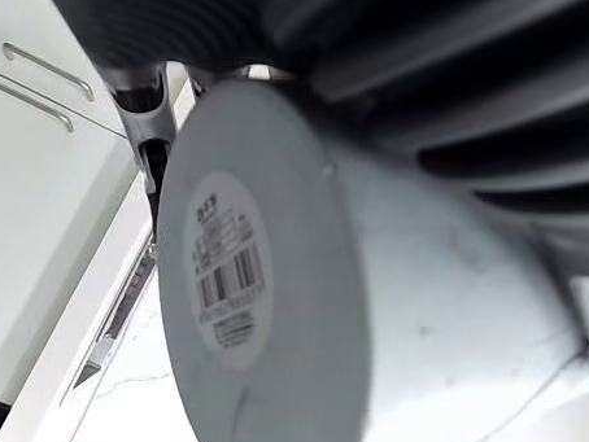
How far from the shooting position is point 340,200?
0.199 feet

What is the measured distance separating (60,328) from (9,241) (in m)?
0.137

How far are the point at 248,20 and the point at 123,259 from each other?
54.8 centimetres

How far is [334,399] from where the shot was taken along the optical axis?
0.064m

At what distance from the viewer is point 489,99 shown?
0.051 m

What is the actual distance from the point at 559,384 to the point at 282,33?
0.083 metres

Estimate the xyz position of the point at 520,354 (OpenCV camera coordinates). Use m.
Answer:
(0.041, 0.024, 0.073)

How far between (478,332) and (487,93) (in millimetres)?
40

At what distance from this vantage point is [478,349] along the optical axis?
0.069m

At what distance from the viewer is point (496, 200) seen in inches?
2.33

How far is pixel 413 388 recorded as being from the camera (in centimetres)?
6.2

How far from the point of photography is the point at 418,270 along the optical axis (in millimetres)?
63

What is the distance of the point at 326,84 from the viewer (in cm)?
6.2

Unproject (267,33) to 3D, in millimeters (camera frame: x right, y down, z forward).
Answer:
(-4, -31, 66)

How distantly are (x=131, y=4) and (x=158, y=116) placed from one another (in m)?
0.051

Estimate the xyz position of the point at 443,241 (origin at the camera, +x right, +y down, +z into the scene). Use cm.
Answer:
(2.4, 0.3, 6.4)

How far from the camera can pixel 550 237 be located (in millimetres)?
61

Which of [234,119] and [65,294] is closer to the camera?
[234,119]

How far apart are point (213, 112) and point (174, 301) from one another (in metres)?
0.054

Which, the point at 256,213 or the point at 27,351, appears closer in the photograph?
the point at 256,213
